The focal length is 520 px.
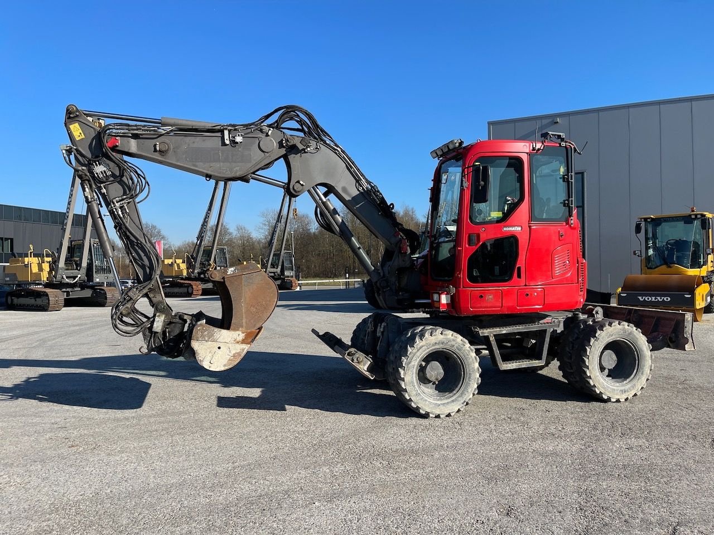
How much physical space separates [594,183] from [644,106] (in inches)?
126

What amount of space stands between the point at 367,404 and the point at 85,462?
310 cm

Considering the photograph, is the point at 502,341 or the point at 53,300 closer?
the point at 502,341

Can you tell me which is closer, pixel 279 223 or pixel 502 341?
pixel 502 341

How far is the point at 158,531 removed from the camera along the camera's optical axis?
3.45 meters

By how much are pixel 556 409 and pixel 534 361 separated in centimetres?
59

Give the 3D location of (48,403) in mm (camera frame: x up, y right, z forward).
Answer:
(-1714, -3879, 6590)

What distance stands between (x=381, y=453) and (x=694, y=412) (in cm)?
379

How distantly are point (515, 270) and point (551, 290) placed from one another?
1.84 feet

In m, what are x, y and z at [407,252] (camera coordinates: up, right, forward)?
(0.20, 0.66, 6.85)

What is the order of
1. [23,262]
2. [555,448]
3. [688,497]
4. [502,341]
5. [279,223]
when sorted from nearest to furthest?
[688,497]
[555,448]
[502,341]
[279,223]
[23,262]

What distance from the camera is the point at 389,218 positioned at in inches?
272

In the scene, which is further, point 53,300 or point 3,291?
point 3,291

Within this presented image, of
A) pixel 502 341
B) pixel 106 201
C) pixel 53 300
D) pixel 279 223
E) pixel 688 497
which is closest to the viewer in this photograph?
pixel 688 497

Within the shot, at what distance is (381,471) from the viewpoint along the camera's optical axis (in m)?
4.43

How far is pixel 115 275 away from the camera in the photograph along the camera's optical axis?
6.64 m

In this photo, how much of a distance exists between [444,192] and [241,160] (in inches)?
100

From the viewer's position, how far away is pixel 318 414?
6062 millimetres

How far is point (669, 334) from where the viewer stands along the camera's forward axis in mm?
7094

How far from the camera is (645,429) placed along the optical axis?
212 inches

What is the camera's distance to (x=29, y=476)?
4379 mm

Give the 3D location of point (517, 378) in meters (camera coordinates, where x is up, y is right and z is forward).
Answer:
(-1.66, 2.39, 7.80)

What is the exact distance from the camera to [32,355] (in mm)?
10094
